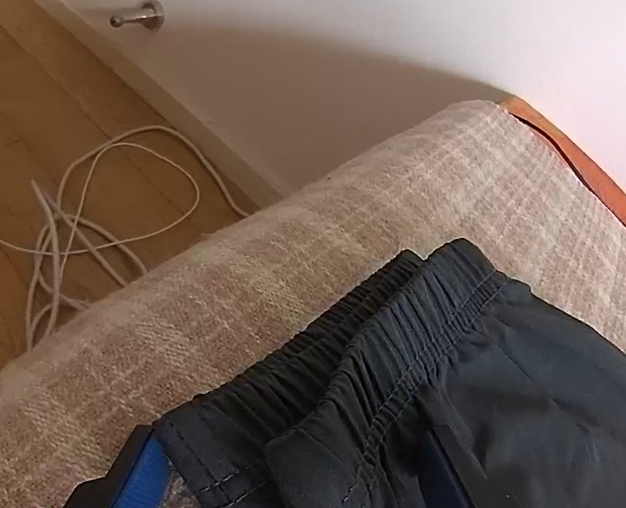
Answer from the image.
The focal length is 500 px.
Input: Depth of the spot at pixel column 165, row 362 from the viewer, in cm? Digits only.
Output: 13
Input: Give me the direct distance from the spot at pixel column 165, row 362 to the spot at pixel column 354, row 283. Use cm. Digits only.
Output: 7
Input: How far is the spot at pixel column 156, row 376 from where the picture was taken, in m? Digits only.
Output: 0.13
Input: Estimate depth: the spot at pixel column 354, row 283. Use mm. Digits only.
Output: 174
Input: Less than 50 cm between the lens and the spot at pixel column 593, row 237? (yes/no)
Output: yes
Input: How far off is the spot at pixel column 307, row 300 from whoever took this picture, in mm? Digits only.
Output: 161
